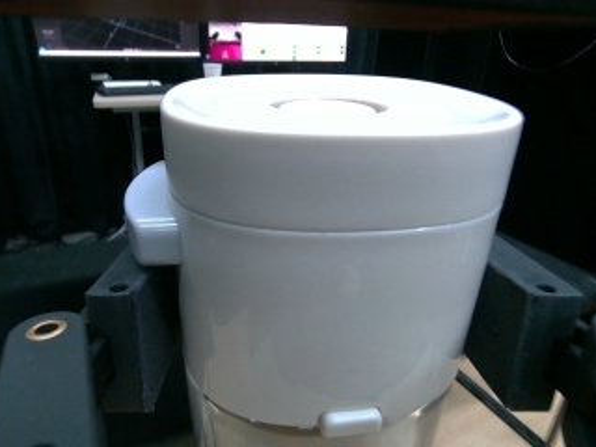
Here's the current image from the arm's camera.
I need to know which of the spot at x=166, y=69 and the spot at x=446, y=261 is farther from the camera.
Answer:
spot at x=166, y=69
I need to know which of the spot at x=326, y=384 and the spot at x=47, y=161 is farther from the camera.
Answer:
spot at x=47, y=161
I need to know which of the spot at x=99, y=155 and the spot at x=379, y=375 is farther from the camera.
Answer:
spot at x=99, y=155
How far away from the viewer does the spot at x=291, y=298 sit (centimeters)?
Answer:
6.2
